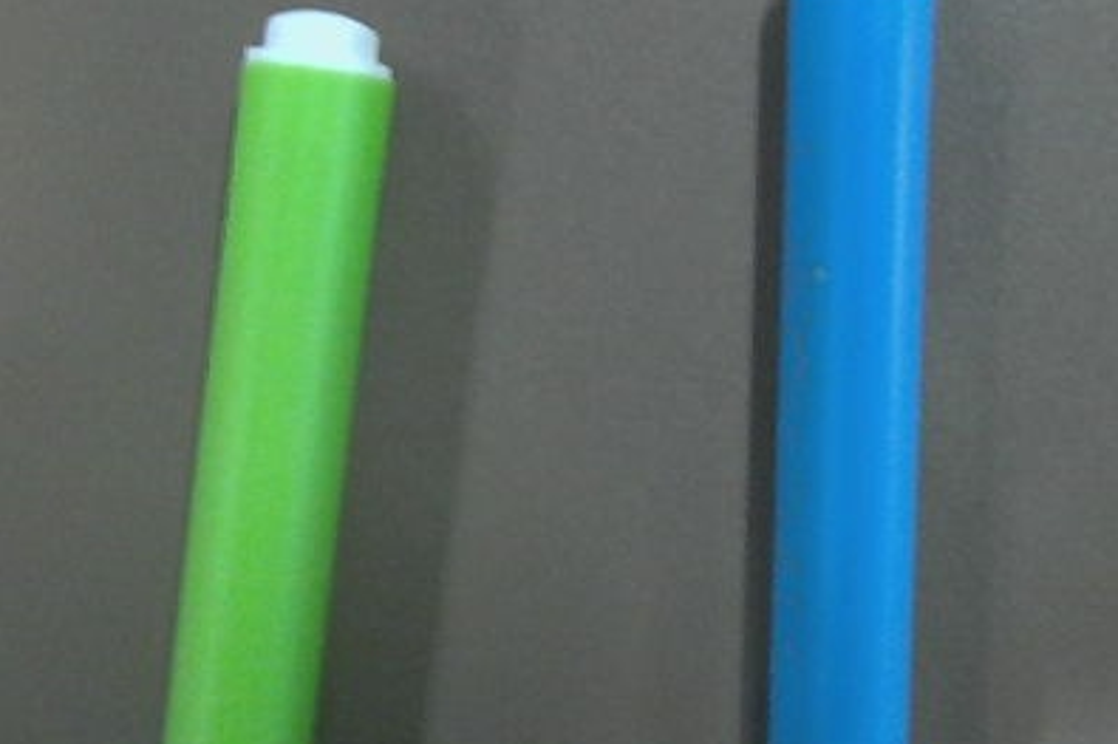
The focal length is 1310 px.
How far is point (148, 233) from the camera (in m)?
0.149
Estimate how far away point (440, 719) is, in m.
0.150
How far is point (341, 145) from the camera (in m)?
0.137
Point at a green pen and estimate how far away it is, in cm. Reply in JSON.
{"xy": [315, 97], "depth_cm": 13.6}
